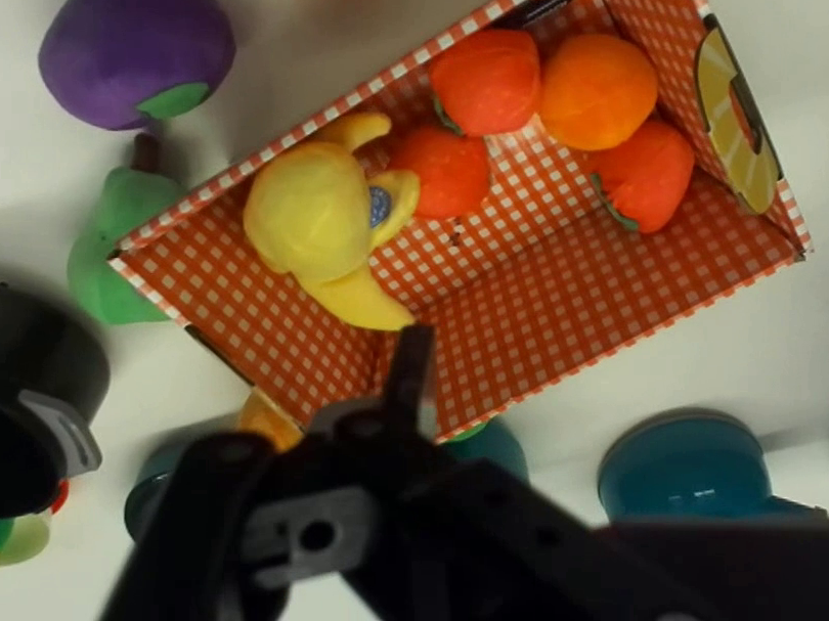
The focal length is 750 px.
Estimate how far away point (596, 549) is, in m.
0.082
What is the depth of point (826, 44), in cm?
40.4
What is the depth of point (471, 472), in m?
0.097
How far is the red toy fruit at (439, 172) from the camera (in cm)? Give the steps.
True size ≈ 4.6 cm
Opposite edges: (437, 125), (441, 219)
Size in pixels = √((441 − 437)² + (219 − 125)²) = 94 px
Depth = focal length × true size / size in pixels = 750 × 4.6 / 94 = 36.7 cm
